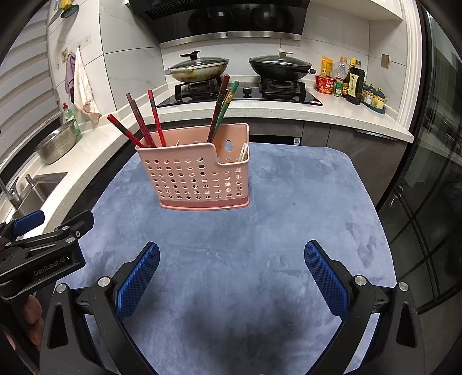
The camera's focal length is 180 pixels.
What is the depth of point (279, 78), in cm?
70.8
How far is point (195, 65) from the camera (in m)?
0.657
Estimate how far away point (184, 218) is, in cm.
33.9
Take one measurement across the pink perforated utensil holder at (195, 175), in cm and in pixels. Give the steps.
Actual span ≈ 16.0 cm
Opposite edges: (191, 126), (195, 210)
Apparent span = √((195 - 191)² + (210 - 126)²) = 84 px
